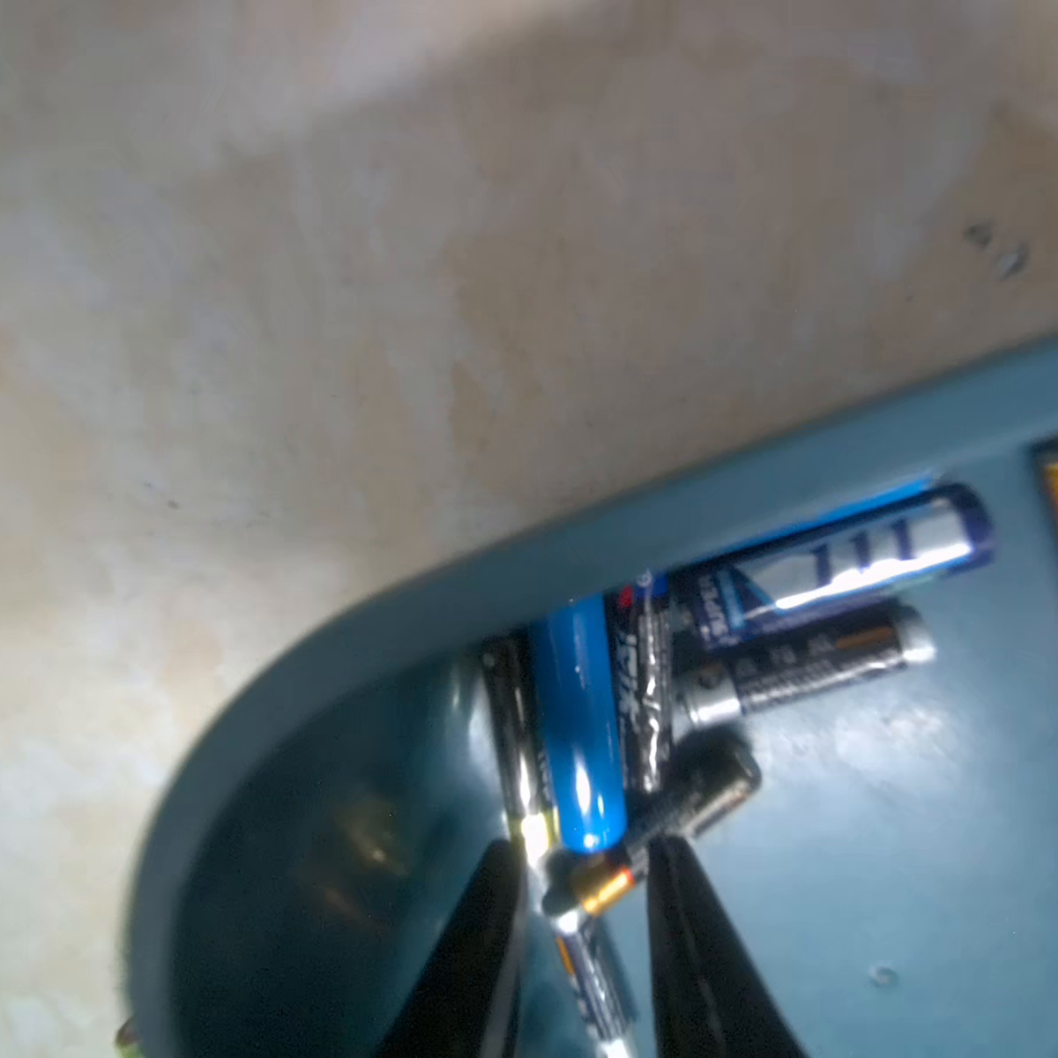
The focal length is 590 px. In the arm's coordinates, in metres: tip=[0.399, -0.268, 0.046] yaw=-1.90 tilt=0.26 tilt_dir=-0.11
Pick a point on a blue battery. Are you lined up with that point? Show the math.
Blue battery: pixel (581, 723)
Where the gripper would land: (603, 828)
Error right in the image ≈ -0.004 m
Error up in the image ≈ 0.018 m
Image right, in the arm's axes = (cos(yaw), sin(yaw)) = (cos(-1.90), sin(-1.90)) = (-0.323, -0.946)
Image up, in the arm's axes = (-sin(yaw), cos(yaw)) = (0.946, -0.323)
Move = error right × image right + error up × image up = -0.004 × (-0.323, -0.946) + 0.018 × (0.946, -0.323) = (0.018, -0.002) m
Target = tip + move = (0.399, -0.268) + (0.018, -0.002) = (0.417, -0.270) m
Length of the move = √(0.018² + (-0.002)²) = 0.018 m
Lined up (within 0.02 m)? 0.018 < 0.02, so yes
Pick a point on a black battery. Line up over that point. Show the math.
Black battery: pixel (700, 797)
Where the gripper would land: (603, 828)
Error right in the image ≈ 0.017 m
Error up in the image ≈ -0.001 m
Image right, in the arm's axes = (cos(yaw), sin(yaw)) = (cos(-1.90), sin(-1.90)) = (-0.323, -0.946)
Image up, in the arm's axes = (-sin(yaw), cos(yaw)) = (0.946, -0.323)
Move = error right × image right + error up × image up = 0.017 × (-0.323, -0.946) + (-0.001) × (0.946, -0.323) = (-0.006, -0.016) m
Target = tip + move = (0.399, -0.268) + (-0.006, -0.016) = (0.393, -0.284) m
Length of the move = √((-0.006)² + (-0.016)²) = 0.017 m
Already lined up (within 0.02 m)? 0.017 < 0.02, so yes
